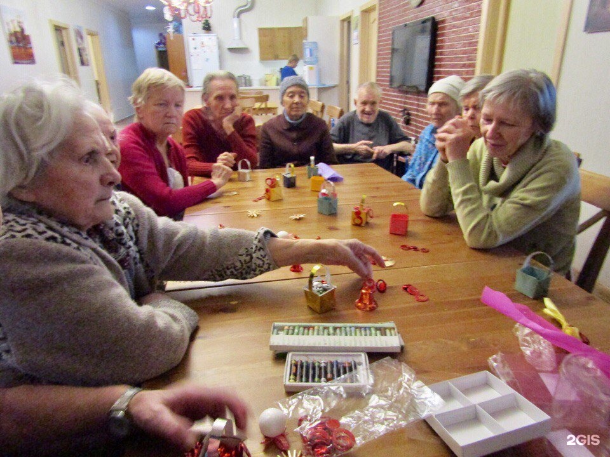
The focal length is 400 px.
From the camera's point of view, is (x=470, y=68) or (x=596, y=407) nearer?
(x=596, y=407)

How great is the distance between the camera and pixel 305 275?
1162 millimetres

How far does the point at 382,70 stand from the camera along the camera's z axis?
5.72 meters

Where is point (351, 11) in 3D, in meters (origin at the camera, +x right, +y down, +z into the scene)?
(0.76, -3.53, 6.52)

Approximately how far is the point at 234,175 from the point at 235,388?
1.82m

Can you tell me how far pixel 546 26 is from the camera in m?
2.63

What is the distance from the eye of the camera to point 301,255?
1.11 meters

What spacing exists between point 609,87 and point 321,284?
2.19m

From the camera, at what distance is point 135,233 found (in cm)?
103

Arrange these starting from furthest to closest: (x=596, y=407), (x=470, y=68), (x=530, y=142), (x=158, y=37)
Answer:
(x=158, y=37) → (x=470, y=68) → (x=530, y=142) → (x=596, y=407)

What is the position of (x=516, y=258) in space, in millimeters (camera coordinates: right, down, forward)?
(653, 91, 1234)

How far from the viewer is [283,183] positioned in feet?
7.25

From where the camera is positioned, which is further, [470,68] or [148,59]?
[148,59]

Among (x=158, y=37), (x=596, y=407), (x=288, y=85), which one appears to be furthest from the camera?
(x=158, y=37)

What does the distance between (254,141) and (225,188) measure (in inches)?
32.3

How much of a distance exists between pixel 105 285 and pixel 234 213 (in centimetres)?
103

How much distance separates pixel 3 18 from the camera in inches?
208

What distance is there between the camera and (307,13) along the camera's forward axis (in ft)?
26.8

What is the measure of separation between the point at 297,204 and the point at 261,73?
23.5ft

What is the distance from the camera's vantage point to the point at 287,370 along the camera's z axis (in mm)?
750

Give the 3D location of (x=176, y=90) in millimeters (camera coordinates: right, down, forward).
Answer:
(-612, -661, 1916)

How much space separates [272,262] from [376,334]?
0.38 m

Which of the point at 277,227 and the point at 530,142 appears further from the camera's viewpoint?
the point at 277,227
